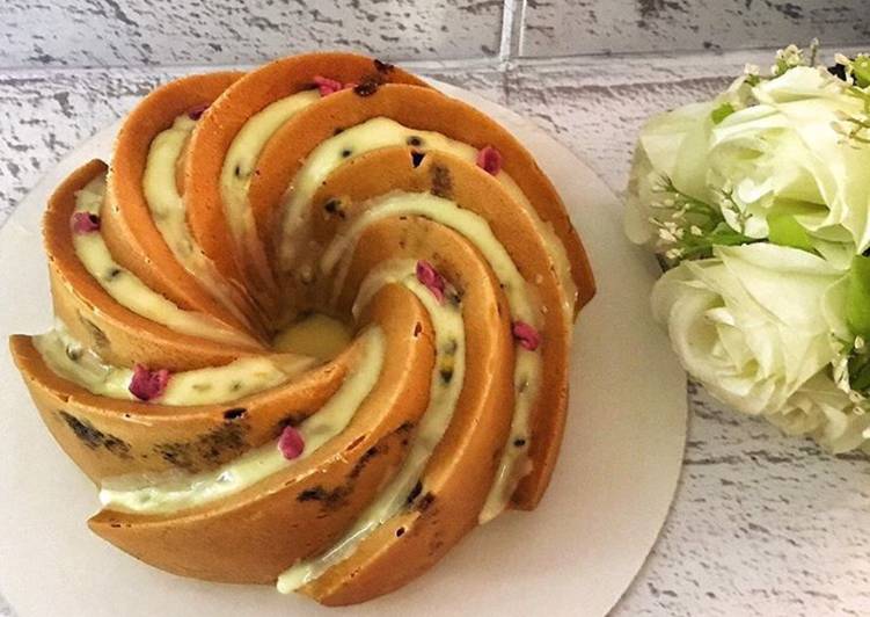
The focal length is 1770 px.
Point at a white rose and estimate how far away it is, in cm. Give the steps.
Position in the image: (752, 320)
Opposite edges: (655, 316), (842, 322)
Size in the image = √((842 − 655)² + (322 − 316)²) = 187 px
Real size ≈ 7.7 cm
Distance = focal length × real size / size in the image = 1770 × 7.7 / 187 = 72.9 cm
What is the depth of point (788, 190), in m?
0.713
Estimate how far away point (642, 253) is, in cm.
81.8
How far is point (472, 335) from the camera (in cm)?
71.9
